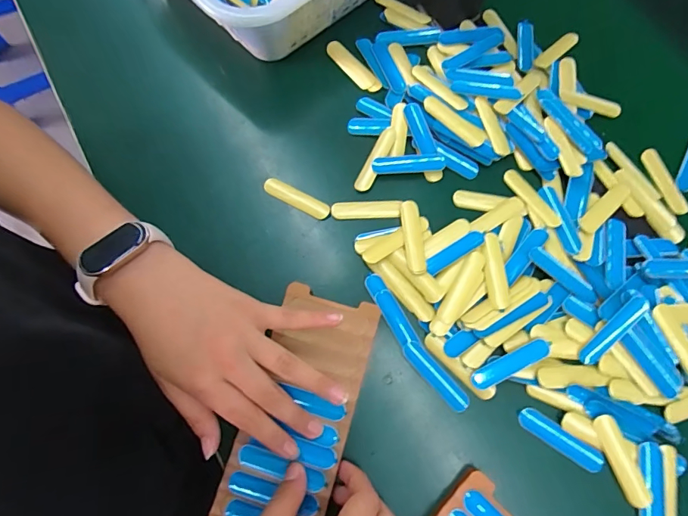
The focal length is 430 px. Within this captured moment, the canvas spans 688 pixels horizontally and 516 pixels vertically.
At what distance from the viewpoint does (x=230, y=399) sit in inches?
10.75

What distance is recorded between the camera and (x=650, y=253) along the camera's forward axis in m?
0.335

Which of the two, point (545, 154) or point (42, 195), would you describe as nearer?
point (42, 195)

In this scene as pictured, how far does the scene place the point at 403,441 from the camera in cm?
31.4

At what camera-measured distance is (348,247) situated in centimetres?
35.8

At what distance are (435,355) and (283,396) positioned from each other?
0.118 metres

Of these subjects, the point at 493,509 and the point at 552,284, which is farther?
the point at 552,284

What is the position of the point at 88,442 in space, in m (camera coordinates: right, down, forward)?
(-0.160, 0.115, 0.275)

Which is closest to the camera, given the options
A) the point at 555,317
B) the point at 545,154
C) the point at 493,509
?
the point at 493,509

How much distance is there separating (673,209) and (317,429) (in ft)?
1.111

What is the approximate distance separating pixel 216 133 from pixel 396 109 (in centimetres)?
17.3

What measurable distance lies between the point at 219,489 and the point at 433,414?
6.23 inches

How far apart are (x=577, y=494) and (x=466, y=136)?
11.31 inches

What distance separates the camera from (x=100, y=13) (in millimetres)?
477

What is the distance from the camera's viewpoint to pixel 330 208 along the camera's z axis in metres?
0.368

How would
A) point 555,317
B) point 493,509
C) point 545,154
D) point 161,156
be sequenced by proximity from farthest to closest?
1. point 161,156
2. point 545,154
3. point 555,317
4. point 493,509

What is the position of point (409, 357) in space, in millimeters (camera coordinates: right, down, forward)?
(51, 76, 328)

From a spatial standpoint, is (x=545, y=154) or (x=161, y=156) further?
(x=161, y=156)

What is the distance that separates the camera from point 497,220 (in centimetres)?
35.3

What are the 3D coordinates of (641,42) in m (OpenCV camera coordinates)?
(0.313, -0.226, 0.443)

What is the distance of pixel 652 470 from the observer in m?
0.292

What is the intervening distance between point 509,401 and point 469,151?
20.6 centimetres

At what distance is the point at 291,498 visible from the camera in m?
0.274
